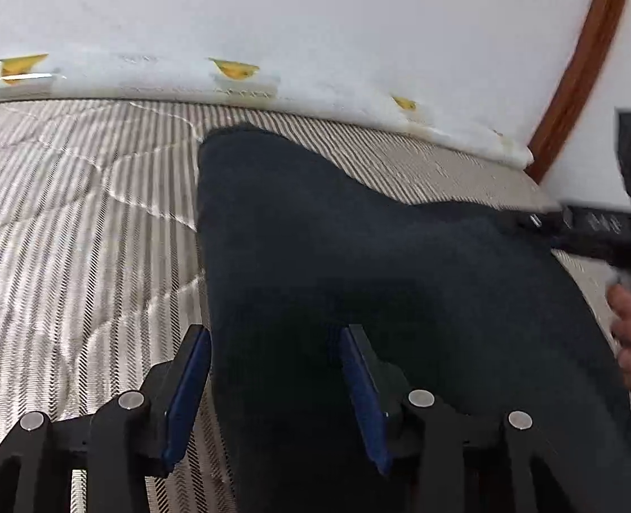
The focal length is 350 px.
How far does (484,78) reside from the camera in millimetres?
489

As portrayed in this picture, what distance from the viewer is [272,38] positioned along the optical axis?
35.0 centimetres

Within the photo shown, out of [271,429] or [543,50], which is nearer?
[271,429]

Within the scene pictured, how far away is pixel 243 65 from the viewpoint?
1.122 feet

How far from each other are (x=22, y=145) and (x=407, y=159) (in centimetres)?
40.2

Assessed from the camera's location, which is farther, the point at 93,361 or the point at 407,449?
the point at 93,361

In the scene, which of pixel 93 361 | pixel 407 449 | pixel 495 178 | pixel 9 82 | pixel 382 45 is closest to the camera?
pixel 407 449

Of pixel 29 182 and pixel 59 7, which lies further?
pixel 59 7

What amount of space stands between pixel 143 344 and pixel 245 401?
0.063 meters

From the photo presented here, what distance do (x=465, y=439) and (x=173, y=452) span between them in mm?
69

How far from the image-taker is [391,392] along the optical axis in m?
0.085

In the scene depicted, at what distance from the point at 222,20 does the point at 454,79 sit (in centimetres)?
36.9

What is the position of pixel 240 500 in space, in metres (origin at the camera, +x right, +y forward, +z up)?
(-0.023, 0.094, -0.083)

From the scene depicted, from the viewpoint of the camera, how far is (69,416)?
0.107 metres

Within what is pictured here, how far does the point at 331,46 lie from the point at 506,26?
33.6 centimetres

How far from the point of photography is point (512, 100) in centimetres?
54.5

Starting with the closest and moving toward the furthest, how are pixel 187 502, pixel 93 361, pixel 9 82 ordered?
pixel 187 502 < pixel 93 361 < pixel 9 82

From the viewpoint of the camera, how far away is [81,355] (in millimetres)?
127

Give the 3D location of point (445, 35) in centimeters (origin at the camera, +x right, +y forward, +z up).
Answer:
(20.4, 41.2, 32.2)

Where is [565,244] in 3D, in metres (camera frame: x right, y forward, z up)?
(0.210, 0.233, 0.007)

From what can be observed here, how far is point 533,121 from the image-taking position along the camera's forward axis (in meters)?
0.603

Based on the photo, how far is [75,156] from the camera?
0.211m

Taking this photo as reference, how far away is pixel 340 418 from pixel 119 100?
0.346m
